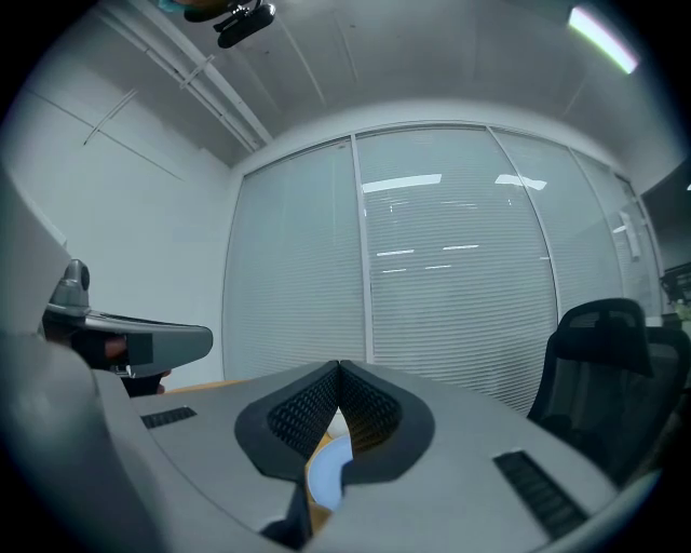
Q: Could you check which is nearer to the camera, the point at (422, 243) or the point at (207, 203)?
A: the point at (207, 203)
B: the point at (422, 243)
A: B
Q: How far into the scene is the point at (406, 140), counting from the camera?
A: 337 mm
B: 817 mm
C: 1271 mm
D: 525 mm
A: B
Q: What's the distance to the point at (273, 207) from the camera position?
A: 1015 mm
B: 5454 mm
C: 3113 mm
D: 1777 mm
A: A
